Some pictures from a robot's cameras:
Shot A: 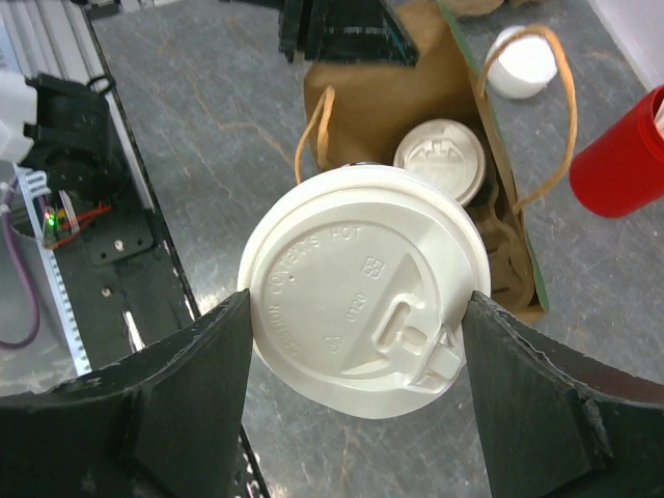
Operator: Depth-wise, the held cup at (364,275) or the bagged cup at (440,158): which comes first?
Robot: The held cup.
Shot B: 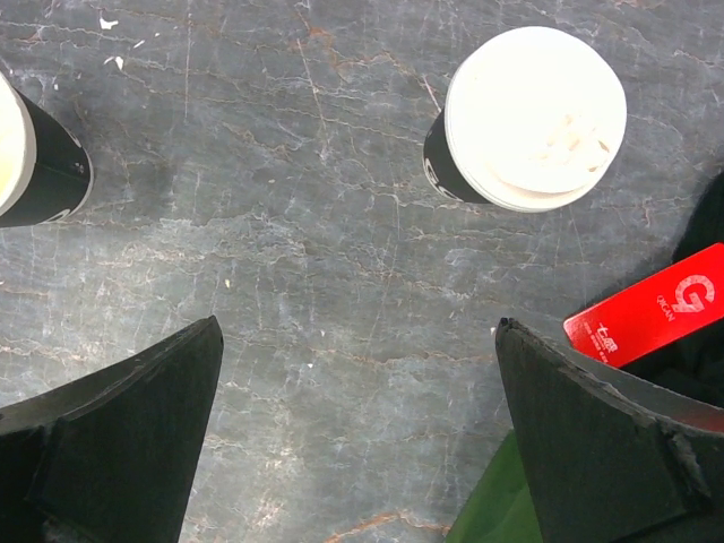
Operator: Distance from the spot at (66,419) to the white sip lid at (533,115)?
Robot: 22.3cm.
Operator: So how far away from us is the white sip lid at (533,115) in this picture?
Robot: 23.1cm.
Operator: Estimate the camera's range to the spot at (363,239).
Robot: 34.1cm.
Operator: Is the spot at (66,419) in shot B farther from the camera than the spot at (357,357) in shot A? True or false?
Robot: False.
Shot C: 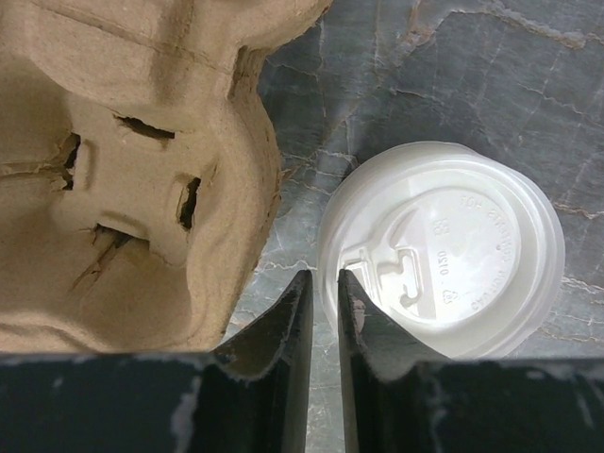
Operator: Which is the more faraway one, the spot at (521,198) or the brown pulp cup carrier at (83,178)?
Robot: The brown pulp cup carrier at (83,178).
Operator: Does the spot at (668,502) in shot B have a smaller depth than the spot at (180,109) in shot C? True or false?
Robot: True.
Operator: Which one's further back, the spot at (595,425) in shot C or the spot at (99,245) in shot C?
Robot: The spot at (99,245) in shot C.
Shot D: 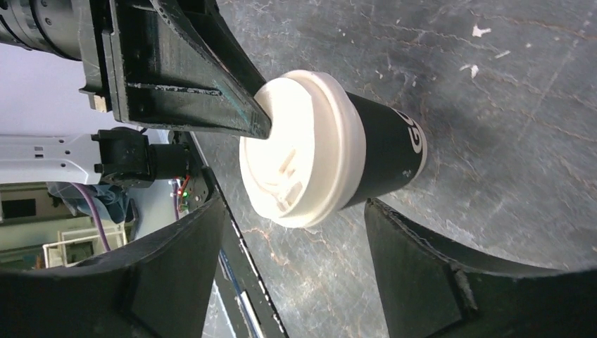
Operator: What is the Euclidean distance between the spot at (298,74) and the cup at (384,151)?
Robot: 6.5cm.
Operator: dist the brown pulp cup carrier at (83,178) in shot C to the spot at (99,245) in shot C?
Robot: 2.6cm.
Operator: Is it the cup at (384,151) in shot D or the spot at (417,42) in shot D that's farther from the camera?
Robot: The spot at (417,42) in shot D.
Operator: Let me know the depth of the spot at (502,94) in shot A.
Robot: 61.3cm.
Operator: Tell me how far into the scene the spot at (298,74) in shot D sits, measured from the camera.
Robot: 16.3cm.
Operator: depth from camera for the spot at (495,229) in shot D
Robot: 19.5cm.
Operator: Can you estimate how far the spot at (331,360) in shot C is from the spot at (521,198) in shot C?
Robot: 13.9cm.
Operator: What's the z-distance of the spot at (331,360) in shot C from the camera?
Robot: 22.9cm.
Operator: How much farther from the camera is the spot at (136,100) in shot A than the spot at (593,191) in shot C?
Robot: 39.9cm.
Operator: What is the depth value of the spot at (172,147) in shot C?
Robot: 15.4cm.
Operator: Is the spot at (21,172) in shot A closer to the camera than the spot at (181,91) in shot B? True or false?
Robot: False.
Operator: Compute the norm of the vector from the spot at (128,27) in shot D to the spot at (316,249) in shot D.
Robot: 25.1cm.
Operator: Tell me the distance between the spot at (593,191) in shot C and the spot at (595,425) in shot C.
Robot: 19.3cm.
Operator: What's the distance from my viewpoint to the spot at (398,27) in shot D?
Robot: 24.0cm.
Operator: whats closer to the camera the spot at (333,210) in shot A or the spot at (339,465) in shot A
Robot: The spot at (333,210) in shot A.
